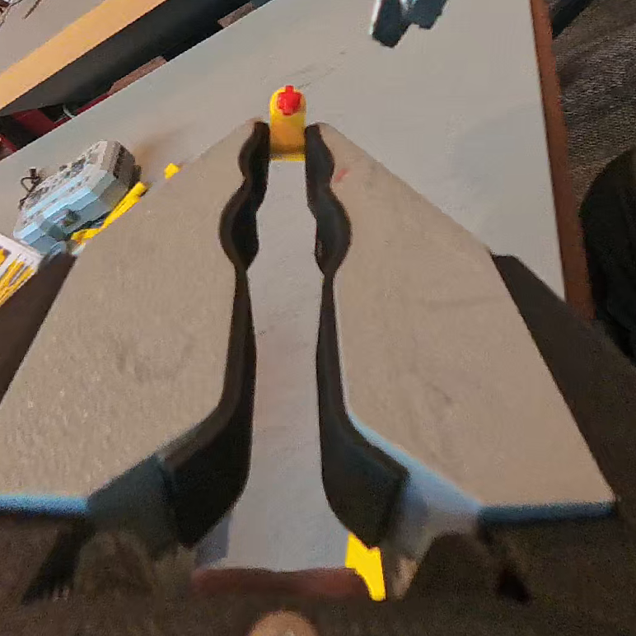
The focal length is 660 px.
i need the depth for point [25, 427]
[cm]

It's roughly 7.3 centimetres from the lens.

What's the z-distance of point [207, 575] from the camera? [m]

I'd estimate 0.120 metres.

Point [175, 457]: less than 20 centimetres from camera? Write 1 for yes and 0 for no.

1

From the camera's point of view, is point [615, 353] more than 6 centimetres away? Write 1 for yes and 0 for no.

1

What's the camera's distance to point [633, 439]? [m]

0.075 metres.

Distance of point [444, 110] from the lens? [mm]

The depth is 319 millimetres.

